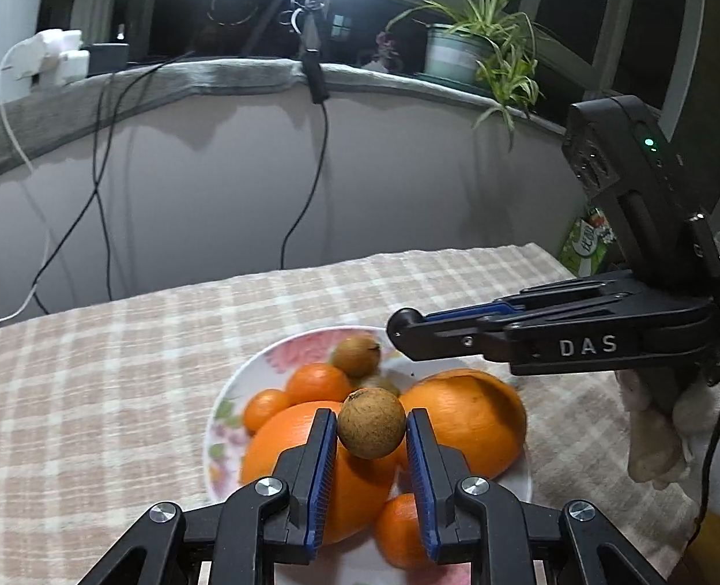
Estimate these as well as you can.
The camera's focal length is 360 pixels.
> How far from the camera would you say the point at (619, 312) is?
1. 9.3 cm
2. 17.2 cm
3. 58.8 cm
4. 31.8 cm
1
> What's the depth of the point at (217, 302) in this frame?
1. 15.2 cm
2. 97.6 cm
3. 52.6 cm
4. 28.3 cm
4
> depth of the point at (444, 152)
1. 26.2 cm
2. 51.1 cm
2
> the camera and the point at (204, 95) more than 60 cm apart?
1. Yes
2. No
2
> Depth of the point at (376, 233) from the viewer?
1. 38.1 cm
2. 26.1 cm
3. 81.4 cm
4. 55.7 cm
4
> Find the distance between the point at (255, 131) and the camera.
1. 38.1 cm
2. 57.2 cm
1
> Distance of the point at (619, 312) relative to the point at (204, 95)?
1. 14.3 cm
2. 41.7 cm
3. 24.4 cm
2
